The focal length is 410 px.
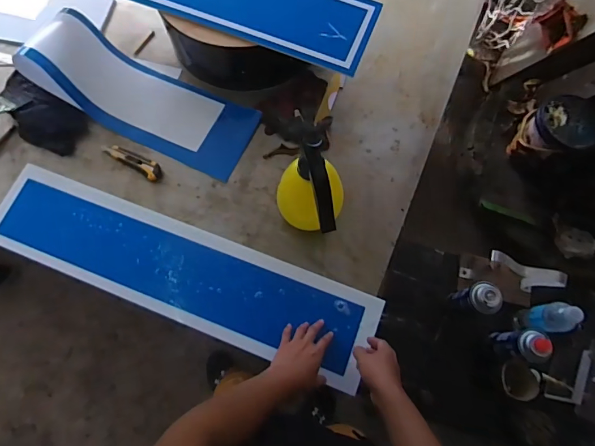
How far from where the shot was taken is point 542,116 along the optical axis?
1447mm

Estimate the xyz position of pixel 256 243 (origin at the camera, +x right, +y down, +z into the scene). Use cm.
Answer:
(-9.1, 4.5, 91.2)

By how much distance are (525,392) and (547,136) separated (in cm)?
95.1

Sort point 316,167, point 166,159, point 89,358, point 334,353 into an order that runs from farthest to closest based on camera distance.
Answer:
point 89,358 > point 166,159 > point 334,353 > point 316,167

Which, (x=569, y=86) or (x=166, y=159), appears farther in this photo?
(x=569, y=86)

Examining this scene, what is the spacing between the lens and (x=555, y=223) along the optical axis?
159.3cm

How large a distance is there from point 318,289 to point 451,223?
3.042 feet

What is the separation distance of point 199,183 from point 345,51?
17.16 inches

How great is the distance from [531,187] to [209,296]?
1333 mm

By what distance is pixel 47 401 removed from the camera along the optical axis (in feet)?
4.731

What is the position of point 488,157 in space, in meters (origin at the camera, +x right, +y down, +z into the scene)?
(0.742, -0.257, 1.629)

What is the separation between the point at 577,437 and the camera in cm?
92.2

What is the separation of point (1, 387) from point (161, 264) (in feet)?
3.579

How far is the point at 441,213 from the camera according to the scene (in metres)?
1.626

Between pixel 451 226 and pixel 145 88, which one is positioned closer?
pixel 145 88

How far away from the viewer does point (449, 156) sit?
70.43 inches

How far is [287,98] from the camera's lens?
1.001m

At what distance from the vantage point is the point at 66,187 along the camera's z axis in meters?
0.955

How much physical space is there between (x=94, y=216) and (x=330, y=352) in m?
0.604

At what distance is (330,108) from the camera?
39.88 inches

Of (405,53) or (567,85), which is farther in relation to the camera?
(567,85)

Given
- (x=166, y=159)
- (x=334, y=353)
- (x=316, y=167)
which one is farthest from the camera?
(x=166, y=159)

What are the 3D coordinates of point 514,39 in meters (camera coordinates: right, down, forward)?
(0.894, -0.756, 1.726)
